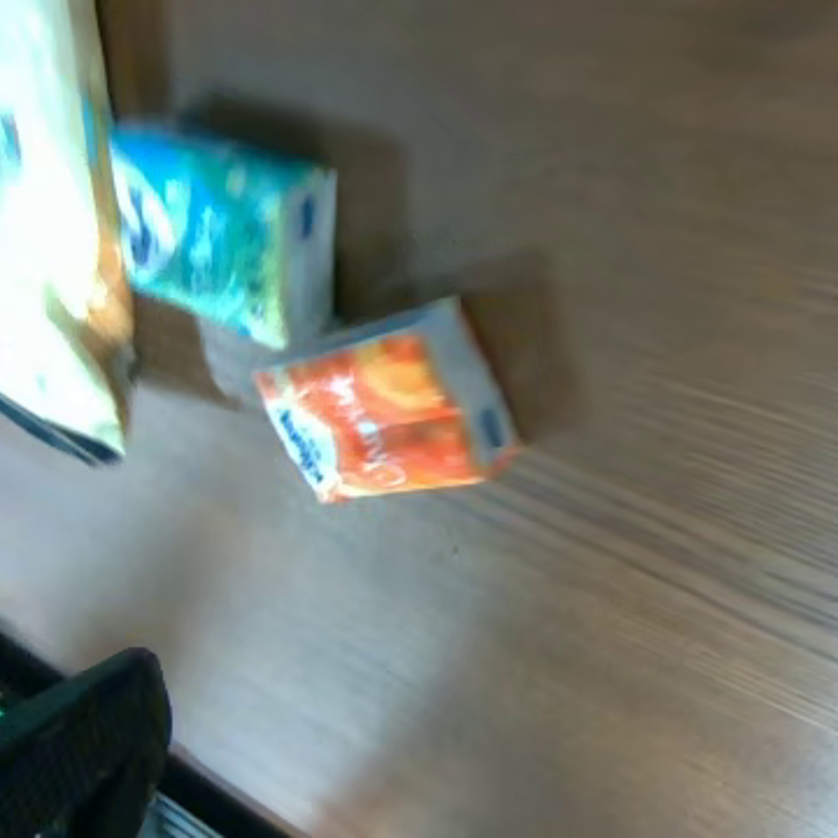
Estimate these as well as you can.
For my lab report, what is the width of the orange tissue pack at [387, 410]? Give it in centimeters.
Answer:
5.0 cm
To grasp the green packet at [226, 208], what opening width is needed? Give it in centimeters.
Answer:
7.1 cm
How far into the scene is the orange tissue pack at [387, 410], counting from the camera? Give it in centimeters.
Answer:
21.6 cm
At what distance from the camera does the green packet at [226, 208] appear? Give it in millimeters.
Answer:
216 mm
